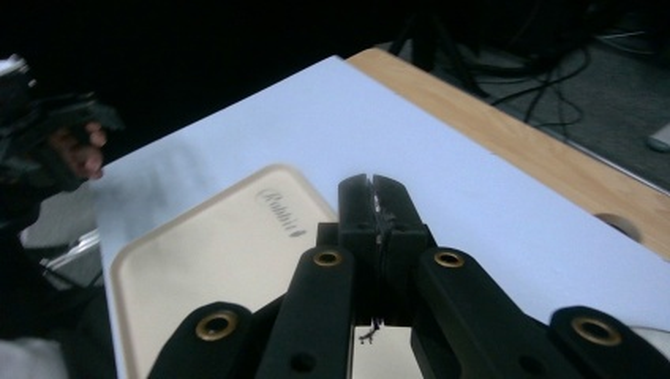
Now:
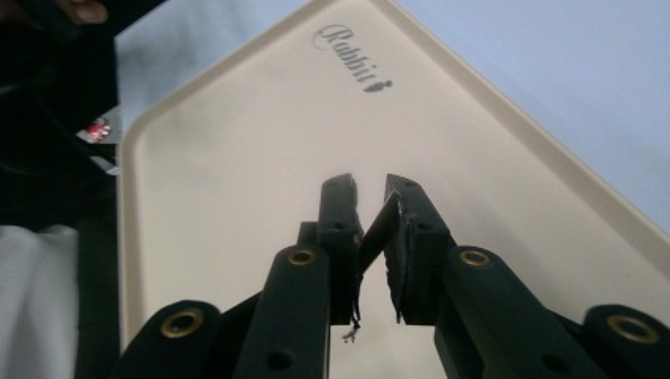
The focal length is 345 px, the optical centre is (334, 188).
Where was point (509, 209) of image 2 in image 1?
hidden
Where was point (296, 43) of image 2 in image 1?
[244, 198]
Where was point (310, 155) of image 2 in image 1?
[258, 276]
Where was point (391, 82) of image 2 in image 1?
[305, 231]
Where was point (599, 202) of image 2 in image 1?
hidden
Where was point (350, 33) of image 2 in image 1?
[280, 196]
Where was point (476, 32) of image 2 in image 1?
hidden
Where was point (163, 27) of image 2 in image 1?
[135, 172]
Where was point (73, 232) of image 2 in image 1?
[47, 343]
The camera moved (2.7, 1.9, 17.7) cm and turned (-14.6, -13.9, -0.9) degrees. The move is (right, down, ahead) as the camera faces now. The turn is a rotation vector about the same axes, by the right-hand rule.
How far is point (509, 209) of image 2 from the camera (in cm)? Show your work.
Same point in image 1: hidden, so can't triangulate
Estimated depth ≈ 17.4 cm
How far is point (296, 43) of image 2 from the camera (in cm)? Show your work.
Same point in image 1: (244, 198)
Lens distortion: small
Without the rotation = (244, 198) rotated by (14.6, 13.9, 0.9) degrees = (329, 109)
Disparity in y = 109 − 43 = 66 px
Pixels from centre = 109 − 188 = -79 px
Depth = (focal length × move down − pixels from centre × move ahead) ÷ disparity = (345 × 1.9 − (-79) × 17.7) ÷ 66 = (655.5 − (-1398.3)) ÷ 66 = 2053.8 ÷ 66 = 31.1 cm
